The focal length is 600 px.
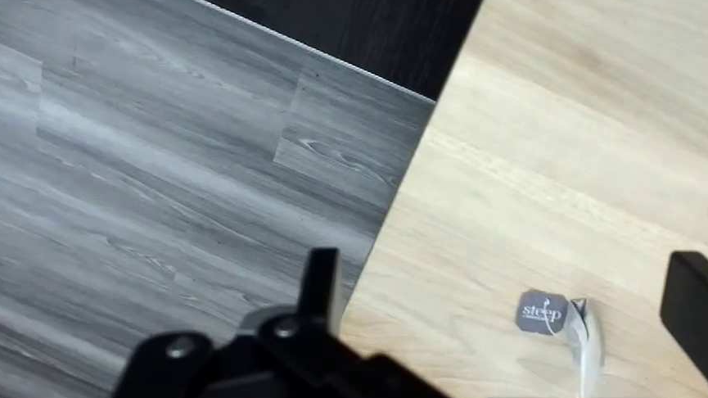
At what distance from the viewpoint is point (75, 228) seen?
150.9 centimetres

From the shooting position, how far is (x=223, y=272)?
4.814 feet

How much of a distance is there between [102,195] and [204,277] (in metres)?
0.301

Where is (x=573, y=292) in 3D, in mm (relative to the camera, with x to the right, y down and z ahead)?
(125, 54, 335)

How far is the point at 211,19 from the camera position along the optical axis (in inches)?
47.46

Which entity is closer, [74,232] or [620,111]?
[620,111]

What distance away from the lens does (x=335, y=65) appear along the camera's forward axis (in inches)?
46.83

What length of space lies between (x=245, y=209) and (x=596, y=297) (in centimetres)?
111.5

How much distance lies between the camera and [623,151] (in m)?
0.297

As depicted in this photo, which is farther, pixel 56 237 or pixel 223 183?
pixel 56 237

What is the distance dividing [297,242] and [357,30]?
503 millimetres

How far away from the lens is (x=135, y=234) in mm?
1477

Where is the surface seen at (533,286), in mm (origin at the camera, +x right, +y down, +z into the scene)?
(103, 50, 339)

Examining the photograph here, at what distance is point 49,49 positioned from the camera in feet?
4.318

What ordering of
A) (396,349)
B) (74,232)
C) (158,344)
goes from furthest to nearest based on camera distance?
(74,232) > (396,349) > (158,344)

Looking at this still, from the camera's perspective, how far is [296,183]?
1.322 meters

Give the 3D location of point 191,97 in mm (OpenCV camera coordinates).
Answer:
(-340, -212, 1290)

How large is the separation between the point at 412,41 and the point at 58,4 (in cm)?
72.7

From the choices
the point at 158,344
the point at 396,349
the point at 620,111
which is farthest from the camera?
the point at 396,349

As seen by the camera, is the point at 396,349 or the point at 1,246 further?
the point at 1,246

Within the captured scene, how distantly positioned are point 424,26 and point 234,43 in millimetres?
381

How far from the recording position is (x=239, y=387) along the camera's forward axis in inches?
4.38

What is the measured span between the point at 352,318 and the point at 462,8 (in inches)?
33.51
